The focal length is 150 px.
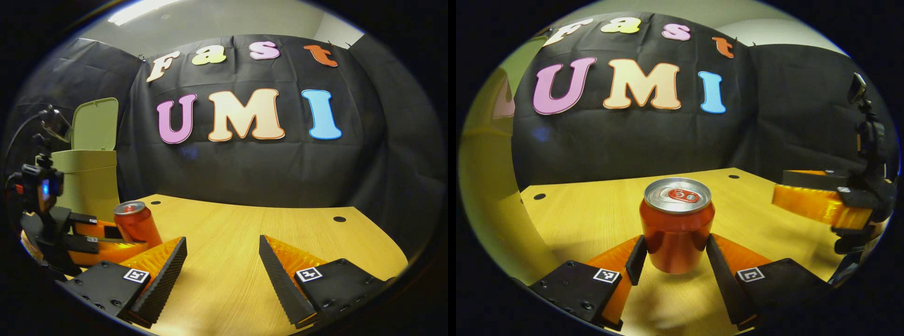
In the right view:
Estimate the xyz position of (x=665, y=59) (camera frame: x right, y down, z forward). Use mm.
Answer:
(-66, -593, 535)

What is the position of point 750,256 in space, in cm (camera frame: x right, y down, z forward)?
(5.3, 7.4, 8.4)

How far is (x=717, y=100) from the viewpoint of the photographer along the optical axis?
0.712 meters

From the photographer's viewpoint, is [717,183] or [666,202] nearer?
[666,202]

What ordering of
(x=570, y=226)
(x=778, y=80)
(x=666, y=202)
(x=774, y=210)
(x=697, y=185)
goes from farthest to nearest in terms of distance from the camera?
1. (x=778, y=80)
2. (x=774, y=210)
3. (x=570, y=226)
4. (x=697, y=185)
5. (x=666, y=202)

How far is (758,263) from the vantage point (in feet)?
0.235

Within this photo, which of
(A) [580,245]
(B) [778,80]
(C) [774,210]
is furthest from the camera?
(B) [778,80]

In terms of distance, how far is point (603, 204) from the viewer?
0.346 metres

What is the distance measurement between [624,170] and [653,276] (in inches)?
19.87

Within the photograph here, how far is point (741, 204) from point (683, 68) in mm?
723

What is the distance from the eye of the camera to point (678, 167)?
27.48 inches

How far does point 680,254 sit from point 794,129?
0.817m

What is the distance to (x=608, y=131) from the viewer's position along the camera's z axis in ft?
1.683

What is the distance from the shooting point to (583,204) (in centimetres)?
32.6

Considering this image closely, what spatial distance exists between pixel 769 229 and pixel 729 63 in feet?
3.371

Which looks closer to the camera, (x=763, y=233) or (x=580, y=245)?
(x=580, y=245)

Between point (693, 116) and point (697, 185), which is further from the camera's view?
point (693, 116)

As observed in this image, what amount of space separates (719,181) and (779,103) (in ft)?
2.075

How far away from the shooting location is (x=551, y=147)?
1.365ft

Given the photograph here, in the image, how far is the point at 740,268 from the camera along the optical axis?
0.228 ft

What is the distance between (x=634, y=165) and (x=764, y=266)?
0.598 metres

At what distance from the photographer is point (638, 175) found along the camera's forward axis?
0.621 metres

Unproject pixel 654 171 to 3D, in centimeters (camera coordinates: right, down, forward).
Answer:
(-11.4, 1.7, 64.9)
